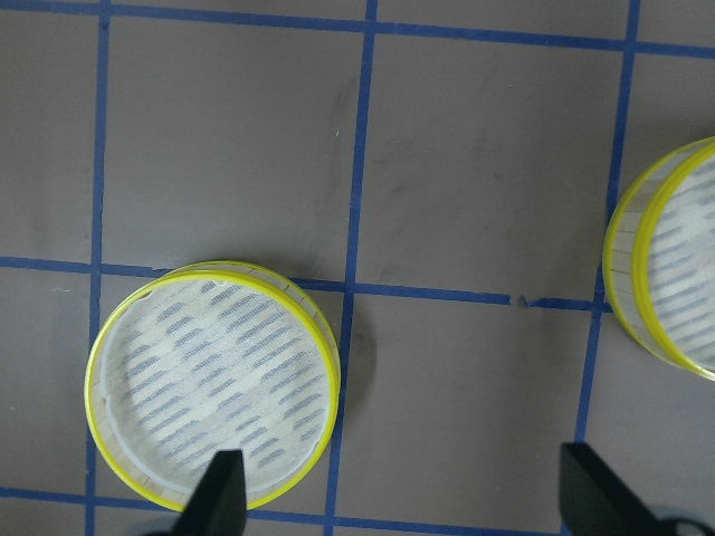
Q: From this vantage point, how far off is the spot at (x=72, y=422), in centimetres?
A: 51.5
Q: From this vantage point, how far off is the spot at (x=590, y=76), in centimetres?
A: 47.0
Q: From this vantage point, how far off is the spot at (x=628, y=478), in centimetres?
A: 51.4
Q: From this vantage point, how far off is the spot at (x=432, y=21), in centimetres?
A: 46.6
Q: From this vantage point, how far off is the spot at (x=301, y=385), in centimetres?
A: 47.8
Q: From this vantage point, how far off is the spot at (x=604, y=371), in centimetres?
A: 50.3
